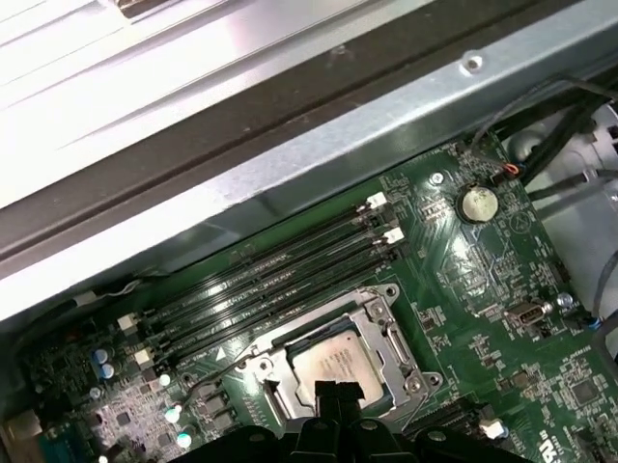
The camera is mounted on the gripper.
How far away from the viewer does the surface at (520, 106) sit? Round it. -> 23 cm
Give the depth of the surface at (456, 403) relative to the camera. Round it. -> 21 cm
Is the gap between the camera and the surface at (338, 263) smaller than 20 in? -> Yep
